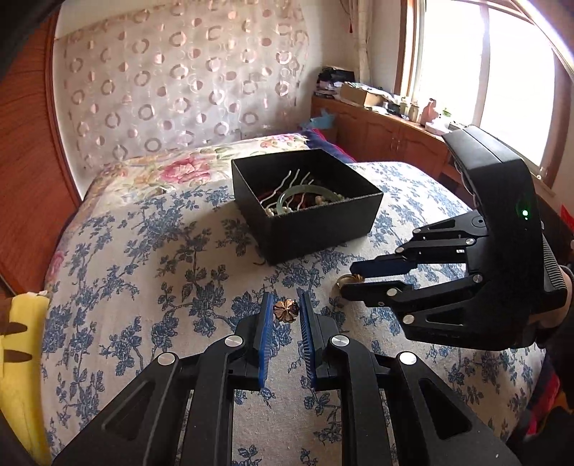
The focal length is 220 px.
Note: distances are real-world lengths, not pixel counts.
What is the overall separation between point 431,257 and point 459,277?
0.103 meters

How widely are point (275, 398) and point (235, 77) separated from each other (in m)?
2.129

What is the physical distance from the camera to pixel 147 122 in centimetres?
140.6

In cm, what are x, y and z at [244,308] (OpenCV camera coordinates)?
(-3.4, 5.2, 17.2)

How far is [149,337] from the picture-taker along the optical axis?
0.142 m

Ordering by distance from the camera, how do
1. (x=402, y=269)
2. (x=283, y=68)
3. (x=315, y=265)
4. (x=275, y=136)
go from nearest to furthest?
1. (x=402, y=269)
2. (x=315, y=265)
3. (x=275, y=136)
4. (x=283, y=68)

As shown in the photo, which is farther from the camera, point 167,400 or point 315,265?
point 315,265

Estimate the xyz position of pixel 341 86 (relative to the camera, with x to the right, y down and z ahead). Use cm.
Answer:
(48.7, -139.8, 154.6)

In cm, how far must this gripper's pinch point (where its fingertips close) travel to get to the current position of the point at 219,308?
7.0

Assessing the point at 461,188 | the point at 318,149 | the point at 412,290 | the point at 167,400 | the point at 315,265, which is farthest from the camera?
the point at 461,188

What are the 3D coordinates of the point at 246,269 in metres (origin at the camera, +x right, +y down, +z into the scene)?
(-0.037, 0.023, 0.201)

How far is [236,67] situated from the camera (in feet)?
4.680

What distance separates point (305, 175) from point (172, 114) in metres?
1.882

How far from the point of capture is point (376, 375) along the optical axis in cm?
5.9

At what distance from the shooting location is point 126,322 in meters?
0.147

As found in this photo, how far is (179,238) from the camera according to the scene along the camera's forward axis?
226 mm

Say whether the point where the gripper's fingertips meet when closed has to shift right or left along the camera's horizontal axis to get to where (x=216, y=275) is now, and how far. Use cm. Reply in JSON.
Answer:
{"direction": "left", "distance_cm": 6.4}

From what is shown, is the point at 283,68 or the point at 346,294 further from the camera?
the point at 283,68

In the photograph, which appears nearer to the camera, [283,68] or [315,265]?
[315,265]

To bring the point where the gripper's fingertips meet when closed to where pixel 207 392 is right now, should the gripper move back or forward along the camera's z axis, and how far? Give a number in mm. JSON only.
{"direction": "back", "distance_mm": 82}

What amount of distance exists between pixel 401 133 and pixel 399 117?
0.267 metres

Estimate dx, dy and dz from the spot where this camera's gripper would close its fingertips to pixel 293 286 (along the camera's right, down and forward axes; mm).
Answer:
(7, 3, 59)

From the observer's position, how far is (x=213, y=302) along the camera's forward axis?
17.4cm

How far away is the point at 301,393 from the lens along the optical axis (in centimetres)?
12.4

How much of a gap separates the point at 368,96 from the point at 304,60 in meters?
0.798

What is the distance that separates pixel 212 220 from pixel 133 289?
12.2cm

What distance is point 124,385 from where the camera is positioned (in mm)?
107
